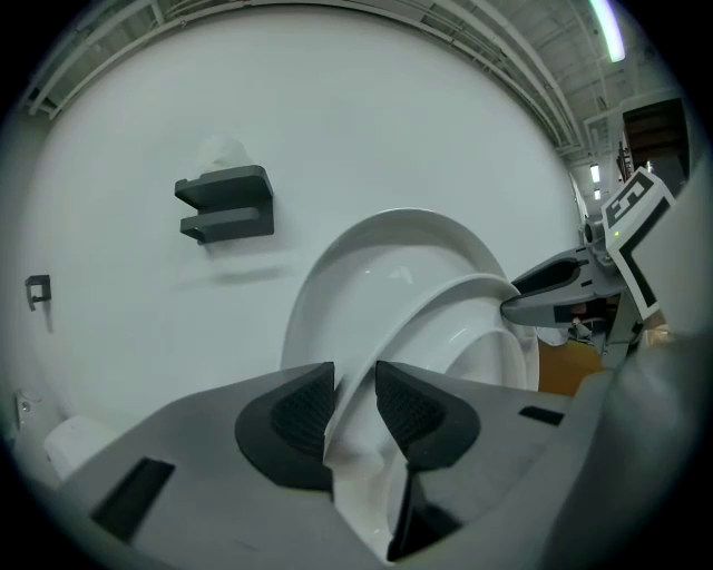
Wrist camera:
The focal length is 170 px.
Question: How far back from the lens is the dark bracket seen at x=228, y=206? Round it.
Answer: 26 cm

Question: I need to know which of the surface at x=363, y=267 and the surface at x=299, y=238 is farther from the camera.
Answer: The surface at x=299, y=238

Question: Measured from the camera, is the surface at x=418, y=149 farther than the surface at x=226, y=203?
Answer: Yes

